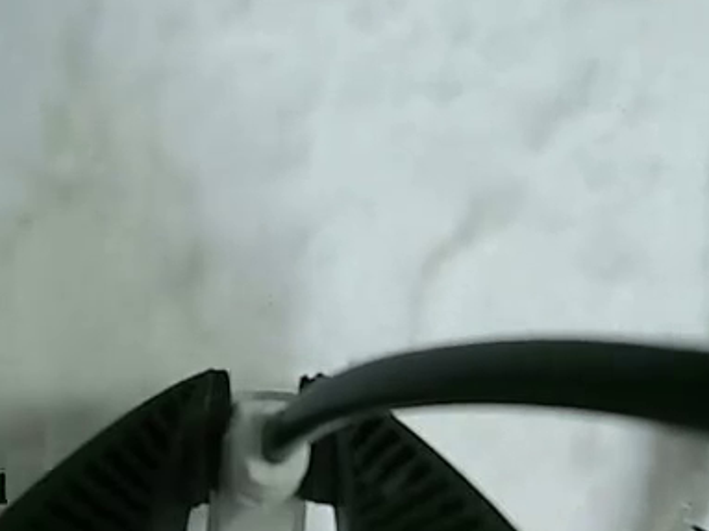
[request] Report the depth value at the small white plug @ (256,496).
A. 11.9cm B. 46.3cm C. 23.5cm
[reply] A
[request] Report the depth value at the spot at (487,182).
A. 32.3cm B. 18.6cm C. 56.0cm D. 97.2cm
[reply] B
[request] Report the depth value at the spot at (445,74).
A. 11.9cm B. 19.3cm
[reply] B
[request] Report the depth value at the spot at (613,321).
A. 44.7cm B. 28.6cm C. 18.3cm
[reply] C
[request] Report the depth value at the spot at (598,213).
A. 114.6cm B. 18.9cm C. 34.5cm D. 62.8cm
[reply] B
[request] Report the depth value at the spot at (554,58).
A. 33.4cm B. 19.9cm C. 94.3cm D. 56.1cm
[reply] B
